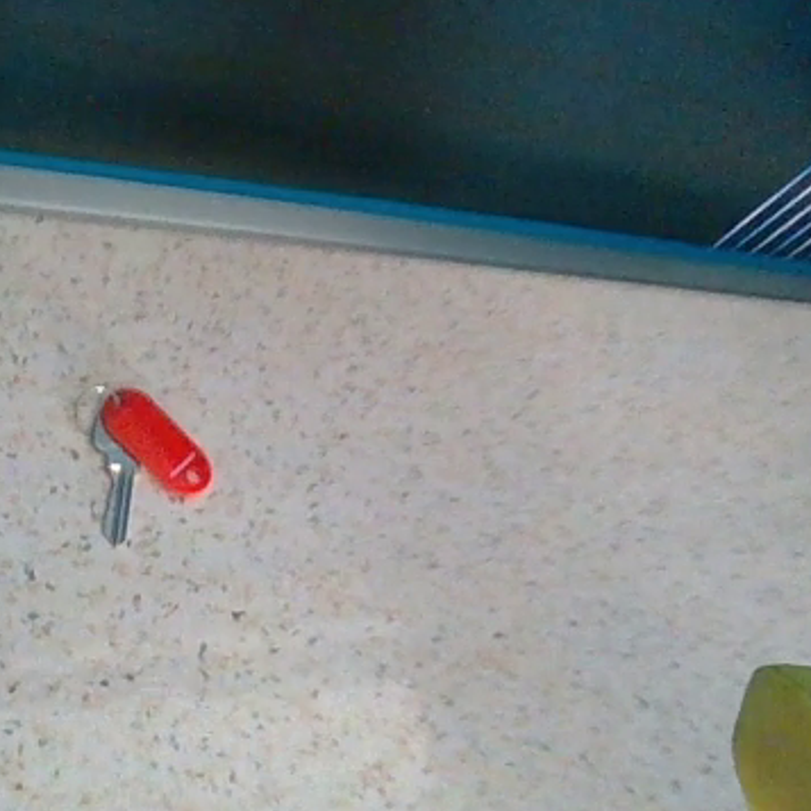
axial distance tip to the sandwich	not visible
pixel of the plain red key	(155, 444)
